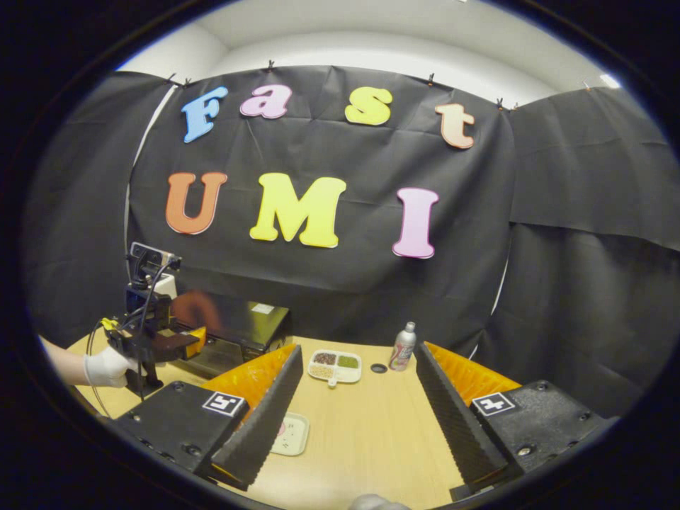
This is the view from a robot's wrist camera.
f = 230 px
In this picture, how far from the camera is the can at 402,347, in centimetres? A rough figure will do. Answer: 60
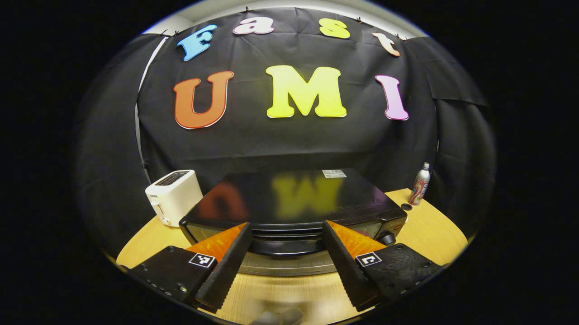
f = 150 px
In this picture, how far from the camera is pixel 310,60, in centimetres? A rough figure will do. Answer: 46
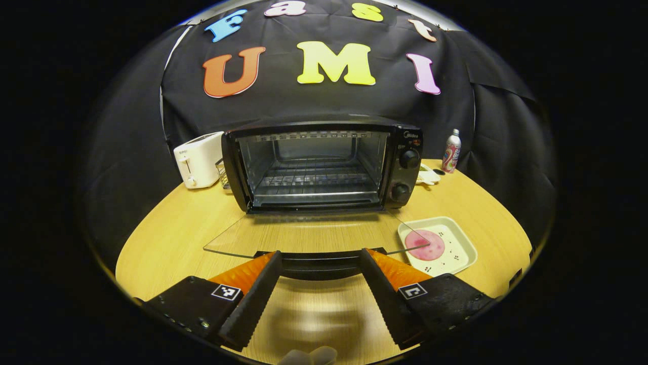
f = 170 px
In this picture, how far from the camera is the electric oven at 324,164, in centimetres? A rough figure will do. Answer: 41
